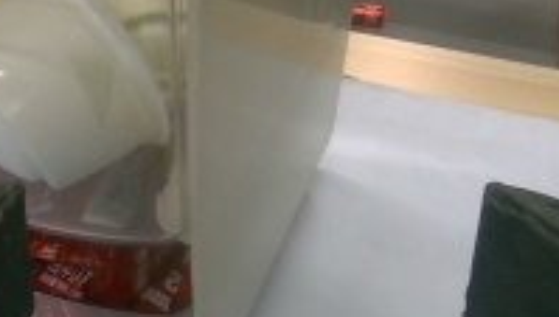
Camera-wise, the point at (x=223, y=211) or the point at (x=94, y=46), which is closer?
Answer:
The point at (x=94, y=46).
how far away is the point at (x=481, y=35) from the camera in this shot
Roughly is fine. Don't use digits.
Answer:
One hundred eighty-seven centimetres.
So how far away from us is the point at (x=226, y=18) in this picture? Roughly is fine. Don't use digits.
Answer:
Eleven centimetres.
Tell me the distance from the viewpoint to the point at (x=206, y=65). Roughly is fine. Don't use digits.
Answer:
Ten centimetres.
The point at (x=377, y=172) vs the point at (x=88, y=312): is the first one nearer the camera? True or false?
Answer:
False.
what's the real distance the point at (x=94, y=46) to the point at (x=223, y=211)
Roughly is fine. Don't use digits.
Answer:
Five centimetres.
